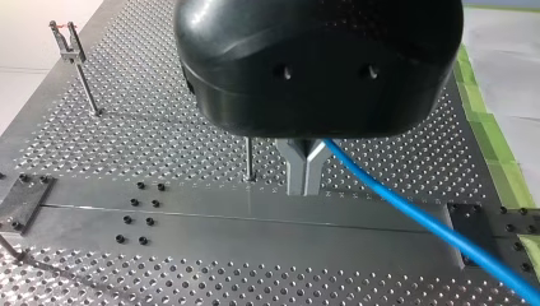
Of point (150,68) and point (189,213), the shallower in depth is point (189,213).
Of point (14,181) and point (69,101), the camera is farther from point (69,101).
Along the camera's viewing axis, point (493,29) is 92 centimeters out.
Looking through the camera, point (213,222) is about 53 centimeters away.
Looking through the camera, point (177,239) is about 52 centimeters away.
